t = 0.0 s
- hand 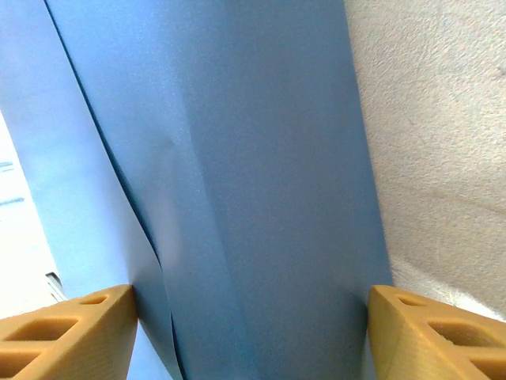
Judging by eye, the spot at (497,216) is 8.4 cm from the camera.
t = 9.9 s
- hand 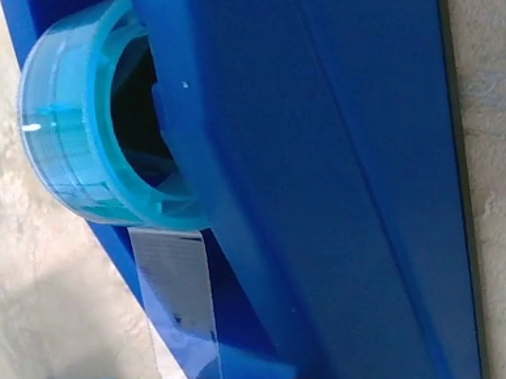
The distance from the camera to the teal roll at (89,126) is 6.9 cm.
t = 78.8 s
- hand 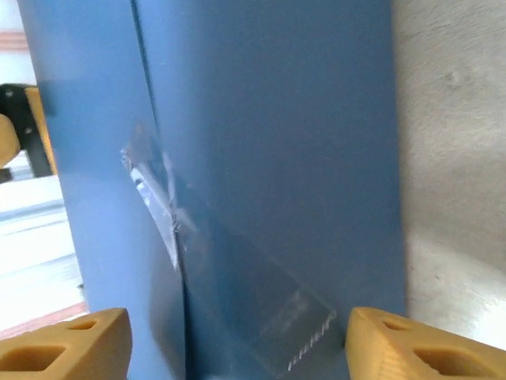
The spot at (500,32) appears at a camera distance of 8.7 cm.
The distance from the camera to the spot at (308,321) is 9.1 cm.
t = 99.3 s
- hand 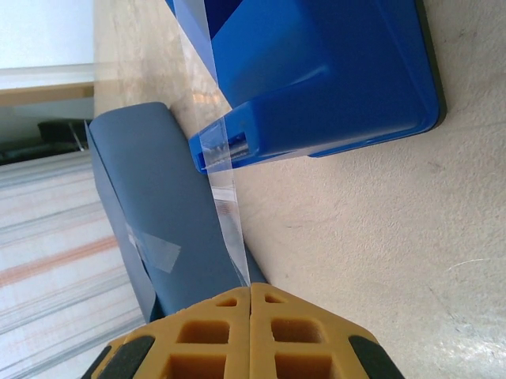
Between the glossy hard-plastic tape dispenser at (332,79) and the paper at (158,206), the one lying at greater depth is the paper.
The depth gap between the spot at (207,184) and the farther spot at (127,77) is 15.0 cm.
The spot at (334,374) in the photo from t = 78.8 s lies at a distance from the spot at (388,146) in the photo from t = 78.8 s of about 6.6 cm.
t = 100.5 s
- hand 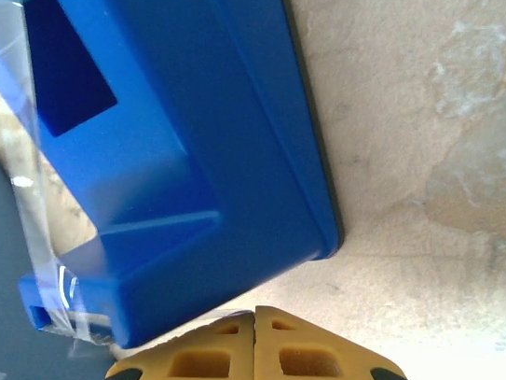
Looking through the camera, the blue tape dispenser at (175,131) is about 6.9 cm away.
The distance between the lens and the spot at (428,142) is 8.9 cm.
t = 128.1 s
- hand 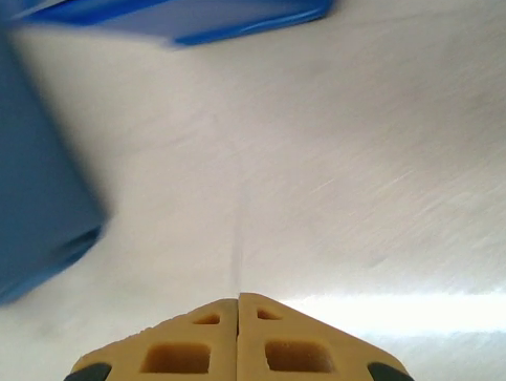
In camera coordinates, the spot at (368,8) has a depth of 11.1 cm.
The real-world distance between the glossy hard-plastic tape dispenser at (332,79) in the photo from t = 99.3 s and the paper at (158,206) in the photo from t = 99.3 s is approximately 18.2 cm.
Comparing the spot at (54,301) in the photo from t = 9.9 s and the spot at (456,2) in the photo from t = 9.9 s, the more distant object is the spot at (54,301) in the photo from t = 9.9 s.
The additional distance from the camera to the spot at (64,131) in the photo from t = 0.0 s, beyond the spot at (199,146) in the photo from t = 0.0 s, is 3.5 cm.
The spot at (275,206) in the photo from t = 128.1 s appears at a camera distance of 14.7 cm.
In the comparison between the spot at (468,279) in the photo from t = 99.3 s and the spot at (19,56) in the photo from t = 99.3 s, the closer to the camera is the spot at (468,279) in the photo from t = 99.3 s.
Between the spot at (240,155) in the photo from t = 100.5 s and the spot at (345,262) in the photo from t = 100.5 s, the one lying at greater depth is the spot at (345,262) in the photo from t = 100.5 s.
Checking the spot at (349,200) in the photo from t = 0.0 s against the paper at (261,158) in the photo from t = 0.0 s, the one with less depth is the paper at (261,158) in the photo from t = 0.0 s.
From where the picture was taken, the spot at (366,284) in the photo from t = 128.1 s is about 13.9 cm away.
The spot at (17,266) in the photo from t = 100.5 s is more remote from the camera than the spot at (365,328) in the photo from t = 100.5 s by 9.7 cm.
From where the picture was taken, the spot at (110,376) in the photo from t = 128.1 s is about 6.1 cm away.
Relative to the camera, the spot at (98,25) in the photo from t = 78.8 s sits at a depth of 9.0 cm.
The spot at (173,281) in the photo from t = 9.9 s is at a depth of 9.3 cm.
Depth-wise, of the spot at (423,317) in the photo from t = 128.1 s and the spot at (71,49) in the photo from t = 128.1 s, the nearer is the spot at (423,317) in the photo from t = 128.1 s.
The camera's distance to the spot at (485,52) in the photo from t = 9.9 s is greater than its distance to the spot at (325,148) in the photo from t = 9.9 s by 2.5 cm.
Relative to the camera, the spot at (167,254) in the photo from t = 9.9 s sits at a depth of 9.0 cm.
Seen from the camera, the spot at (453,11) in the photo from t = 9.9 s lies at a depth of 10.8 cm.
